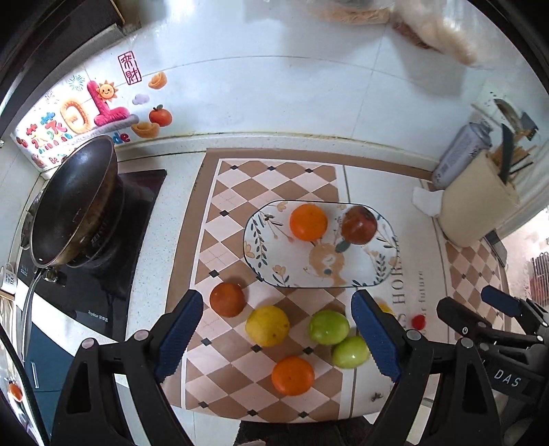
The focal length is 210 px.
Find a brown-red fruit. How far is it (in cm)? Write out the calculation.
Pixel: (227, 298)
Edges: (209, 299), (245, 299)
Size in pixels = 245 - 209 = 36 px
Physical size: about 5.3 cm
Distance from the camera = focal length * physical size / size in pixels = 210 * 5.3 / 36 = 30.9 cm
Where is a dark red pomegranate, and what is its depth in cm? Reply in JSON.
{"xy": [359, 224], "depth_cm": 32.4}
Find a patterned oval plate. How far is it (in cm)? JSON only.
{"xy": [377, 271], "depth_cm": 33.9}
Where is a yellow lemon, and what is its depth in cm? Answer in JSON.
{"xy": [266, 326], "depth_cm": 26.7}
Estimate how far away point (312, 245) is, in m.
0.369
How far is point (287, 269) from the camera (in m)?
0.350
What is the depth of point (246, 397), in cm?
26.3
